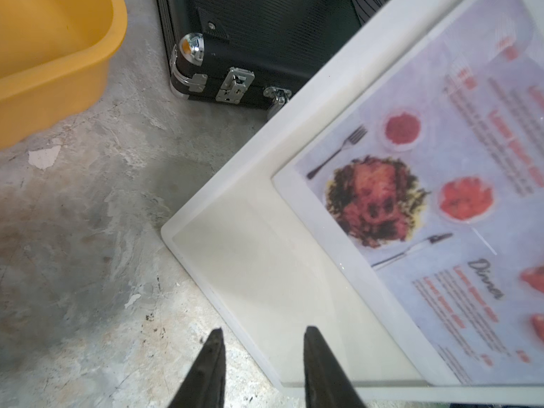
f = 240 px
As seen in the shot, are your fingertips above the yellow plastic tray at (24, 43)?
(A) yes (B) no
B
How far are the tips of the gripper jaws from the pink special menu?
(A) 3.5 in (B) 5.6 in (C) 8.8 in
A
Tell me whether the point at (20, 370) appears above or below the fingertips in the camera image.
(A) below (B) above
A
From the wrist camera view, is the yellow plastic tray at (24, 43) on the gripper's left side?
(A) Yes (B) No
A
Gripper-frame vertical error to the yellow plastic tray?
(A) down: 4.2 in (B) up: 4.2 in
B
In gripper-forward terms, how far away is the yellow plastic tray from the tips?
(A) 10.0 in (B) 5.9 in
B
